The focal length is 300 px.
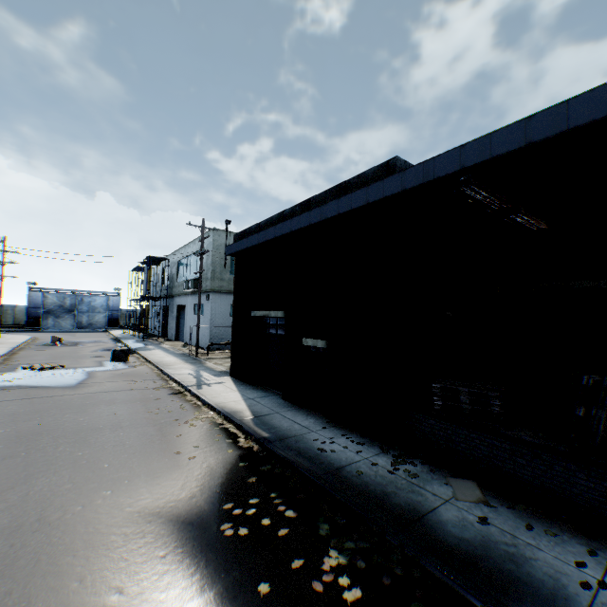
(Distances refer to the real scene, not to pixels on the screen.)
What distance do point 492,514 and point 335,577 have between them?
285 centimetres

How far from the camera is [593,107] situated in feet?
12.0

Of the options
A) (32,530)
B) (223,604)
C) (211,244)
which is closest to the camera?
(223,604)

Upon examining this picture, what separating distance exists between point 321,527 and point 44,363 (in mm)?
19356

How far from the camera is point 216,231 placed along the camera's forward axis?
22875 millimetres

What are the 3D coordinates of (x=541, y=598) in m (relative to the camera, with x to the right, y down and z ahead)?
(2.68, 3.33, 3.42)

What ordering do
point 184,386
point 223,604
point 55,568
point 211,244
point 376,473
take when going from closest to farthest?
point 223,604
point 55,568
point 376,473
point 184,386
point 211,244

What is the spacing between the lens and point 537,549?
417cm

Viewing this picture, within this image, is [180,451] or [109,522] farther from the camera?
[180,451]

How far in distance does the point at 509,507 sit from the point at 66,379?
17033mm

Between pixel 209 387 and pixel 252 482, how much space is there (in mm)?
7370

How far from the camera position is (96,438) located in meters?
7.77

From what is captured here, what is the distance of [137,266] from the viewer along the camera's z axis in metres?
40.0

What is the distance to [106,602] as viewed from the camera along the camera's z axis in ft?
11.2

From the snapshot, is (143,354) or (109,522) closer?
(109,522)

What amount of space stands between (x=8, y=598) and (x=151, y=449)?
3870mm

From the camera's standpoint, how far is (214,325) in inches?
973

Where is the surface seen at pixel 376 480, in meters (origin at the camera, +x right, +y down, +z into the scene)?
(1.39, 3.39, 5.82)

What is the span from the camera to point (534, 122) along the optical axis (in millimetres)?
4121

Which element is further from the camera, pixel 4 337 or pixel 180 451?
pixel 4 337

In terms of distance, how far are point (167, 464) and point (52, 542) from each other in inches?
94.1

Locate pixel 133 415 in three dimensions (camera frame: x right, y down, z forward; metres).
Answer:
(-5.36, 3.54, 9.55)

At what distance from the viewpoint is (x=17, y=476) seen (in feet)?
19.4
